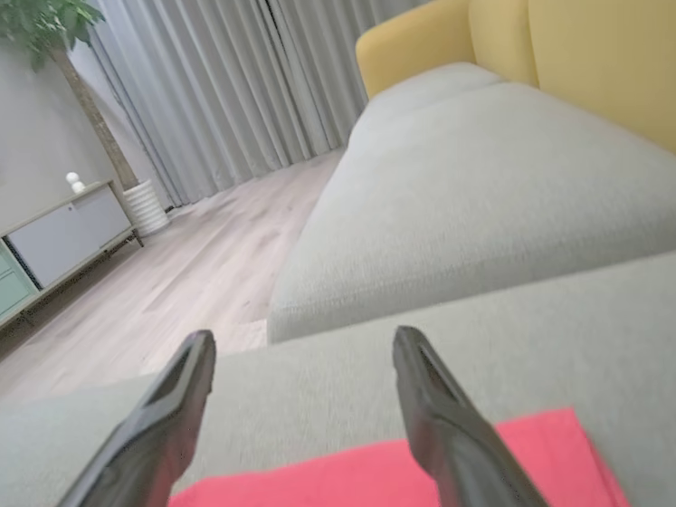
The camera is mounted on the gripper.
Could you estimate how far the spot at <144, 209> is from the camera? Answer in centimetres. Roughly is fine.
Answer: 328 cm.
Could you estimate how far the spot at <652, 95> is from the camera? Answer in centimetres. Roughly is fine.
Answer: 69 cm.
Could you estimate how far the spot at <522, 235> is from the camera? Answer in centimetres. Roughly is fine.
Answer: 51 cm.
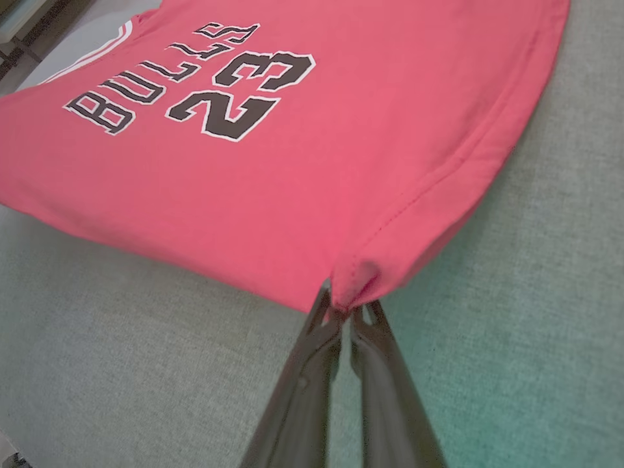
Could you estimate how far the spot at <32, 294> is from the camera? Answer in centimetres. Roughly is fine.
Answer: 25 cm.
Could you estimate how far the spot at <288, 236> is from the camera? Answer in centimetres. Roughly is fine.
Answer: 15 cm.
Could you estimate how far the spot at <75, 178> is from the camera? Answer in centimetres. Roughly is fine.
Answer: 20 cm.
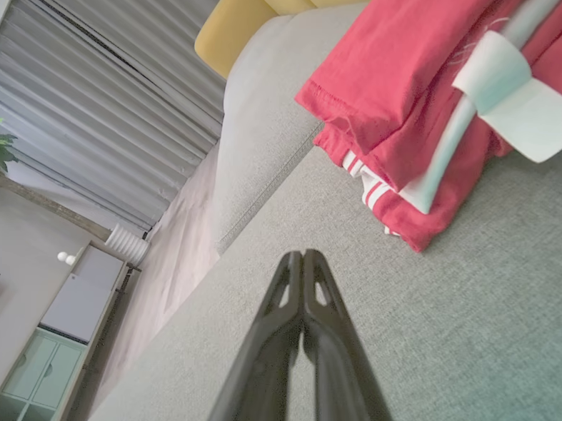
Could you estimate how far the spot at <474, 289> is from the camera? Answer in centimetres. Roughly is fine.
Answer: 14 cm.
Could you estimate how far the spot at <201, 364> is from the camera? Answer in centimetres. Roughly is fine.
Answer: 29 cm.
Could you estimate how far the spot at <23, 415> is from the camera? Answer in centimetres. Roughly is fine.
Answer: 180 cm.
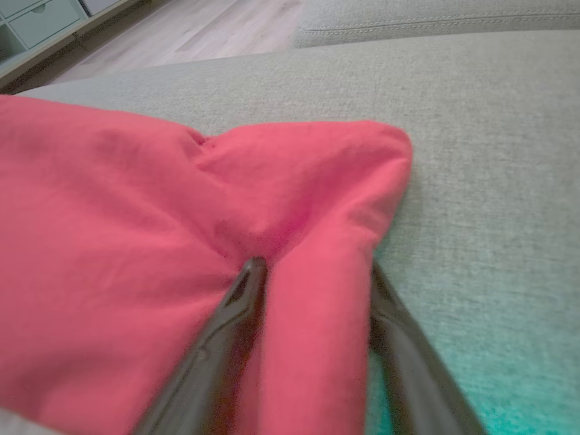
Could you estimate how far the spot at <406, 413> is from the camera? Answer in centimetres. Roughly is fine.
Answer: 6 cm.
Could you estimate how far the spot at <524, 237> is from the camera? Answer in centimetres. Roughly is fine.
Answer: 9 cm.
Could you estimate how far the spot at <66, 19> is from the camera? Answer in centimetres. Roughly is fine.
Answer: 179 cm.
